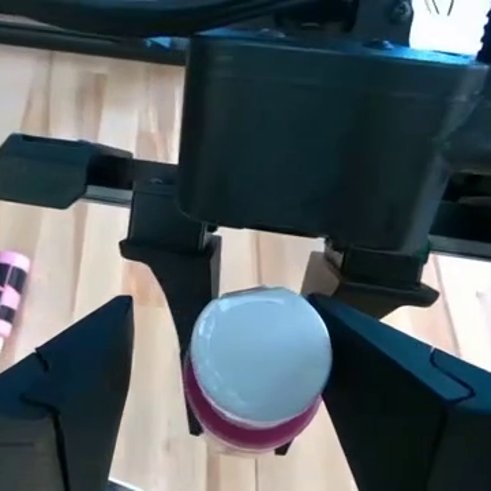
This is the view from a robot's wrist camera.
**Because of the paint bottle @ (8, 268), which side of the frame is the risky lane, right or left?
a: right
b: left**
b

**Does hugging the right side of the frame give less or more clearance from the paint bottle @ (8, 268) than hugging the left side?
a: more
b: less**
a

